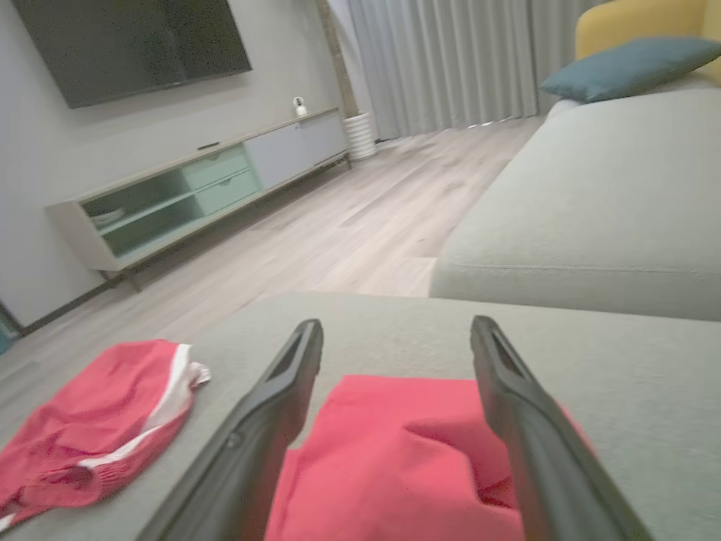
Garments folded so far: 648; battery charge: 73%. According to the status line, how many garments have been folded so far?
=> 648 garments
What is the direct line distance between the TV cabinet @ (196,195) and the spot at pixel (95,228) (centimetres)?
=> 54
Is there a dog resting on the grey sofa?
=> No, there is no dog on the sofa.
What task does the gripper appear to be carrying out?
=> It appears to be picking up or handling red cloth items on a sofa.
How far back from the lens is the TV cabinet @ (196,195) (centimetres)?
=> 218
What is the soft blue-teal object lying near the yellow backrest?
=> A cushion
